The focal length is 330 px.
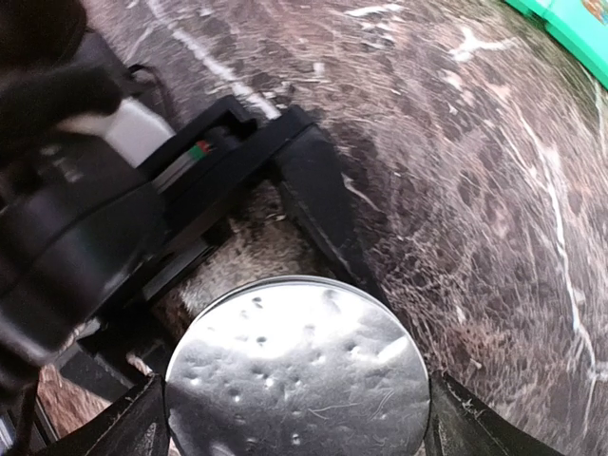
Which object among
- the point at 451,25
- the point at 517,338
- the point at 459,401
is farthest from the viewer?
the point at 451,25

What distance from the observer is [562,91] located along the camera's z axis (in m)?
0.166

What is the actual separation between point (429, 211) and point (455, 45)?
0.388 feet

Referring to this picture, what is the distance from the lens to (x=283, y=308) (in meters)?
0.089

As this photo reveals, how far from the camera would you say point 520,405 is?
138 millimetres

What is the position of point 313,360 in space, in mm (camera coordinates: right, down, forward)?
(5, 37, 86)

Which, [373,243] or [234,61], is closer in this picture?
[373,243]

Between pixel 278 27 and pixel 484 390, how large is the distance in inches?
9.71

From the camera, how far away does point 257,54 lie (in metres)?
0.176

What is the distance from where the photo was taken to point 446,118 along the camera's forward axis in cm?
16.5

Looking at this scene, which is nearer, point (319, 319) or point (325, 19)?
point (319, 319)

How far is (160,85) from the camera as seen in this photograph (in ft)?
0.579

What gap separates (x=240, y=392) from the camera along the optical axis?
8.5 cm

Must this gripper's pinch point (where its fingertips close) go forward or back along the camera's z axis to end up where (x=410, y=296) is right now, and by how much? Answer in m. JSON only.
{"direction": "forward", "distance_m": 0.058}

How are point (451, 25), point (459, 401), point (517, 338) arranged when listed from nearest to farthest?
point (459, 401) → point (517, 338) → point (451, 25)

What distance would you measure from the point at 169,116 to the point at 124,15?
0.381 feet

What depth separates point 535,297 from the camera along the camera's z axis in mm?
148

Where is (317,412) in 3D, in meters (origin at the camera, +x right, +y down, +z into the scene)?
(0.007, 0.053, 0.084)

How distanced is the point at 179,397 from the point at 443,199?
0.490 feet

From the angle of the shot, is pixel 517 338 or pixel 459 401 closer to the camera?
pixel 459 401

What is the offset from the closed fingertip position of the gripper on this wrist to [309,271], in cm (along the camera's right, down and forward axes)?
(0.6, -3.1, 6.2)

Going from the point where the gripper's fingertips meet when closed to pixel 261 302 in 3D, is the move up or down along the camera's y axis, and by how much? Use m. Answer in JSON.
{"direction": "up", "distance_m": 0.031}

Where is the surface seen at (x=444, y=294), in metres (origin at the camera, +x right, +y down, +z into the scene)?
(0.075, 0.033, 0.151)

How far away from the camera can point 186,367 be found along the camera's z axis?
3.41 inches

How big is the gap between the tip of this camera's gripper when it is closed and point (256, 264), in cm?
7.5

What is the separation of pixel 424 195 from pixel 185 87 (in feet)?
0.488

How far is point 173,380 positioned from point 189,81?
16.4 centimetres
